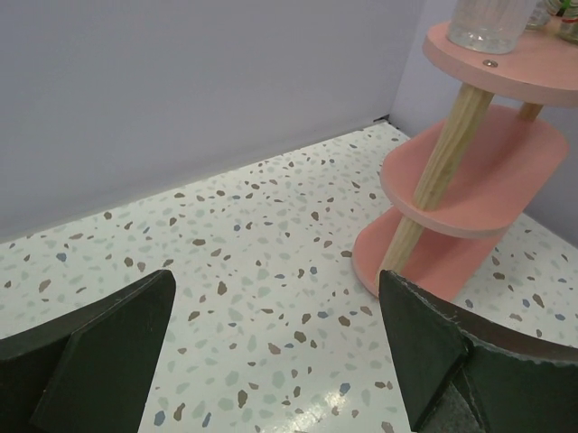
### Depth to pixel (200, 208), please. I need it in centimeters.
65.1 cm

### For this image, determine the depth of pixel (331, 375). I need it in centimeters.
45.7 cm

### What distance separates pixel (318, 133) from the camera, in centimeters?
88.0 cm

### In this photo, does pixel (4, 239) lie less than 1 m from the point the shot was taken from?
yes

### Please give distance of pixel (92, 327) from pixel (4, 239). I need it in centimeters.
63.0 cm

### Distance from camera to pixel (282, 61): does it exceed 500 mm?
yes

